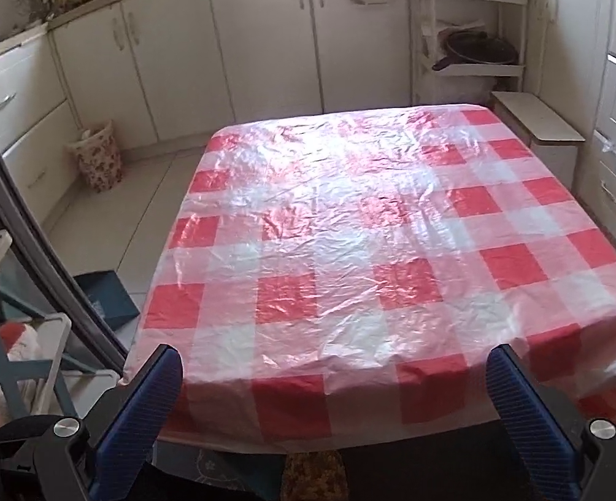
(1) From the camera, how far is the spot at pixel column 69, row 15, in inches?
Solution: 42.8
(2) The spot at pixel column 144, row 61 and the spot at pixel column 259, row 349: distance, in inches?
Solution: 56.2
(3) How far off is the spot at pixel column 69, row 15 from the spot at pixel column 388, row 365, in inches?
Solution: 66.2
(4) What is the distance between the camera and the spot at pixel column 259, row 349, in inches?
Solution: 11.8
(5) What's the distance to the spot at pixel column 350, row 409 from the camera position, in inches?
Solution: 10.5
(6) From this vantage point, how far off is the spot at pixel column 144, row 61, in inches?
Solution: 50.3
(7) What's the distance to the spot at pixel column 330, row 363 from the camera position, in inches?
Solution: 11.0
